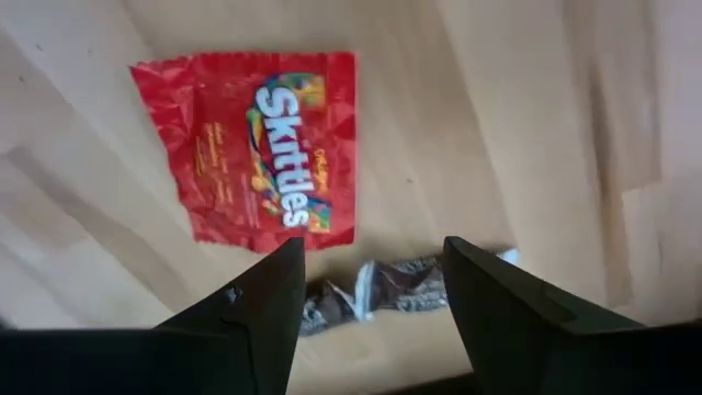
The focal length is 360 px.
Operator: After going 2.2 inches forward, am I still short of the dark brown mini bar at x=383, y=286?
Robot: No
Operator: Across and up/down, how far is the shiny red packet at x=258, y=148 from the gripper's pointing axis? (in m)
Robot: 0.044 left, 0.025 up
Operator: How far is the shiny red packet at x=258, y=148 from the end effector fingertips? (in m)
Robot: 0.061
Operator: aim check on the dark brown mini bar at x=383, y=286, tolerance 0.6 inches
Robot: No
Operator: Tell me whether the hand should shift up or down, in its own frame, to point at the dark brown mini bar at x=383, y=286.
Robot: down
